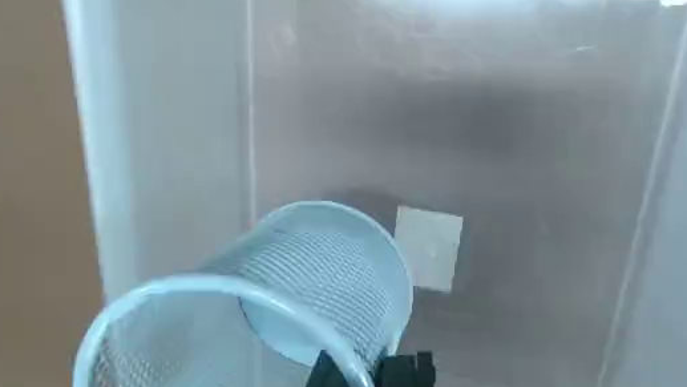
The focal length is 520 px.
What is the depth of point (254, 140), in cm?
27.6
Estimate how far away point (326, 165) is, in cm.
27.4
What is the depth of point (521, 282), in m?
0.281
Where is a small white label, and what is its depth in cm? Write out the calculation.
Position in the image: (431, 244)
Opposite edges: (417, 289), (431, 211)
Size in the image = sqrt((431 - 417)^2 + (289 - 211)^2) = 79 px
True size: about 4.6 cm
Distance = focal length * true size / size in the image = 520 * 4.6 / 79 = 30.3 cm
